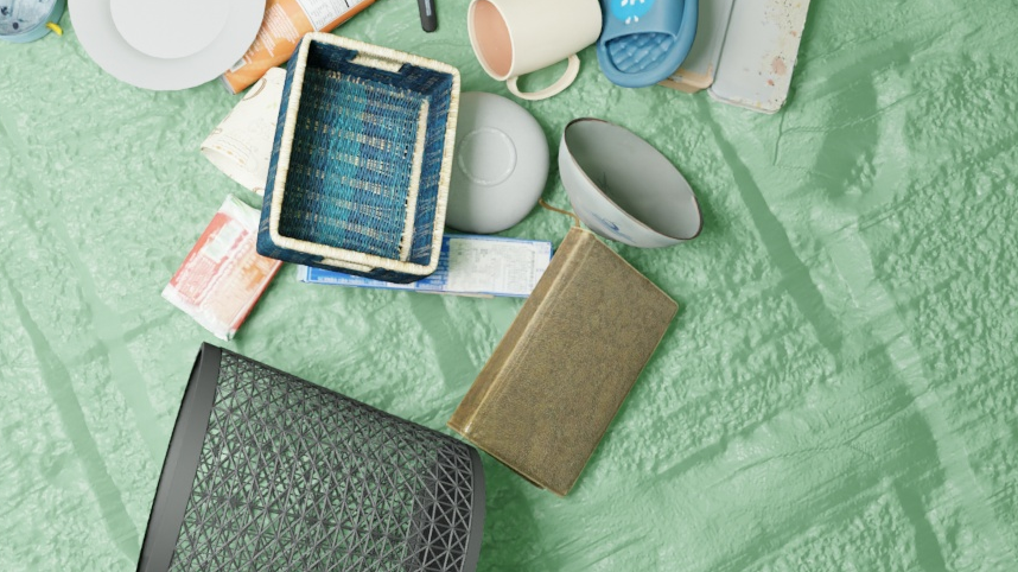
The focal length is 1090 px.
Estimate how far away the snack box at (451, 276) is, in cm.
98.3
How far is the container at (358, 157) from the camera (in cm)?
92.1
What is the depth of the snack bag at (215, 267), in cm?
99.2
